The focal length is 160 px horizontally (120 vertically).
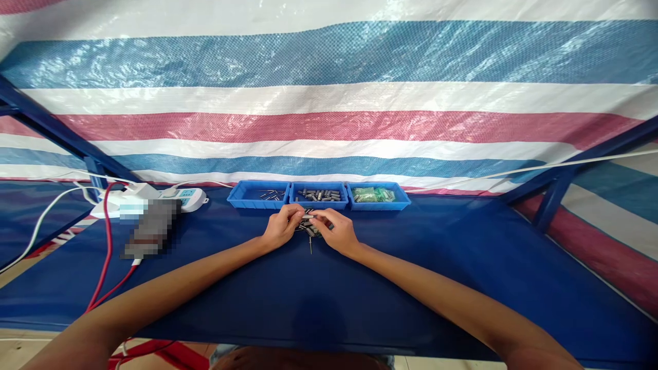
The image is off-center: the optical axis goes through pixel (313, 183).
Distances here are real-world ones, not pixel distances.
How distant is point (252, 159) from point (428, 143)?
0.408 meters

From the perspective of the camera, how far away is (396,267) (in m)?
0.278

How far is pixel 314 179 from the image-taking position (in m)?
0.452

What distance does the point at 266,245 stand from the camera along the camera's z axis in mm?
312

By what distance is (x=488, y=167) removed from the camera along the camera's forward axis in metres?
0.408

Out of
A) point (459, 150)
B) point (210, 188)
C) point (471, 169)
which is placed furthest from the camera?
point (210, 188)

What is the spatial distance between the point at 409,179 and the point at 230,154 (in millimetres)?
473

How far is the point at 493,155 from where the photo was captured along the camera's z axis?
0.379 metres

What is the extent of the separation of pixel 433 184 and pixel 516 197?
0.811 feet

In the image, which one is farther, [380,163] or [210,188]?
[210,188]

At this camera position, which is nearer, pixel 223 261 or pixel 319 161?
pixel 223 261

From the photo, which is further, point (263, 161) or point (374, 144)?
point (263, 161)

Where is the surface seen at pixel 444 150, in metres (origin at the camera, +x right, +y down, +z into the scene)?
(0.293, -0.099, 0.358)

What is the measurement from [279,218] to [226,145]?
244 mm

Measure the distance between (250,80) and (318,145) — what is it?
7.28 inches

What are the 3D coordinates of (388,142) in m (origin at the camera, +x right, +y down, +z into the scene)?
(0.165, -0.122, 0.354)

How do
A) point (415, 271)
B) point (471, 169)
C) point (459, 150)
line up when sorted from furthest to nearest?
point (471, 169)
point (459, 150)
point (415, 271)

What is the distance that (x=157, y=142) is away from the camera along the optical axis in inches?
15.39

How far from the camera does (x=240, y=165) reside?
0.424 meters

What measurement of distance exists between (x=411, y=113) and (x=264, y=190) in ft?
1.414

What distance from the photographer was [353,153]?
0.382 metres

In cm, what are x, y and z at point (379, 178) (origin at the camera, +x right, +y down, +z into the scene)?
(18.8, -2.5, 45.4)

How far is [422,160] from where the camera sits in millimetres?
386
